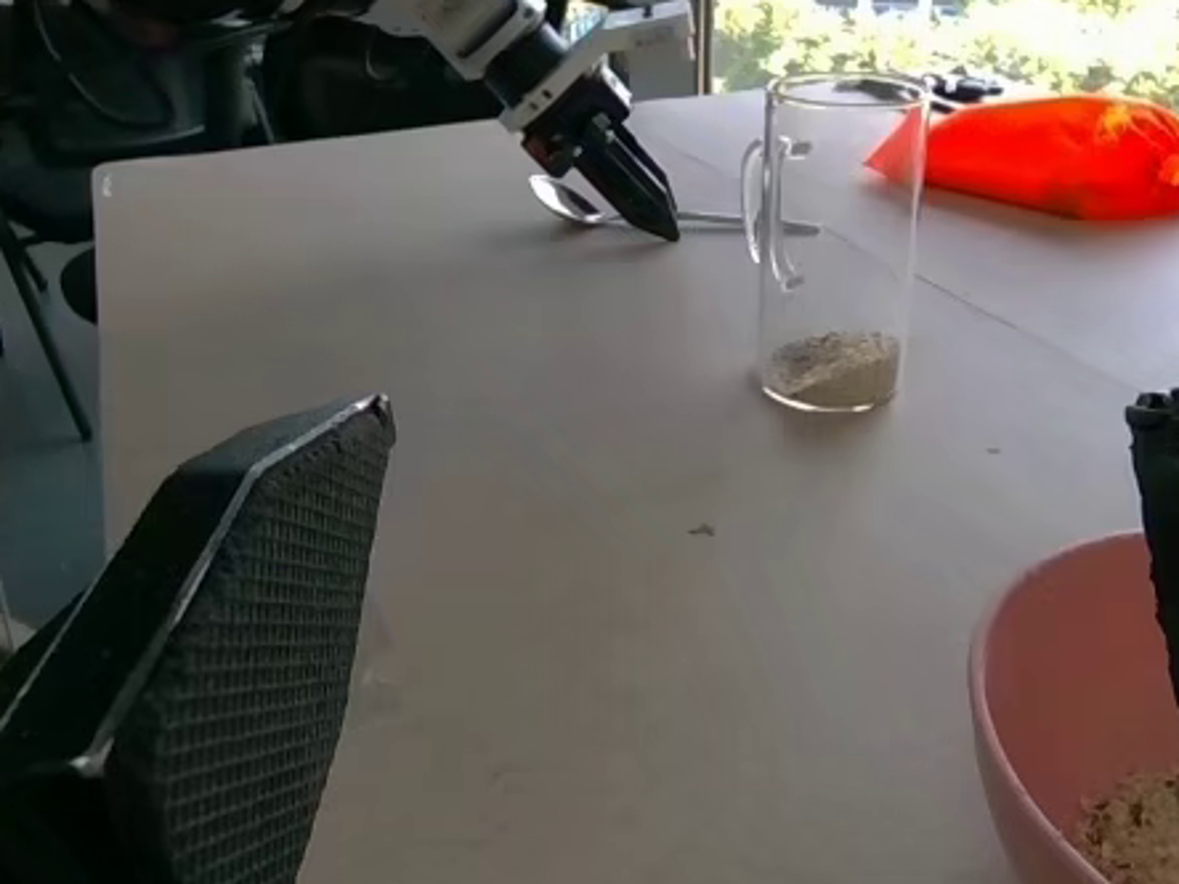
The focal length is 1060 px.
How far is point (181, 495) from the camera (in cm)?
7.4
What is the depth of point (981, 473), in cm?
39.5
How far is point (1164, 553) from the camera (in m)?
0.091
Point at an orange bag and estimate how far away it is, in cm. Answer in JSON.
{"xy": [1068, 155], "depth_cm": 63.8}
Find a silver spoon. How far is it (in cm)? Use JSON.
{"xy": [556, 195], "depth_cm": 65.3}
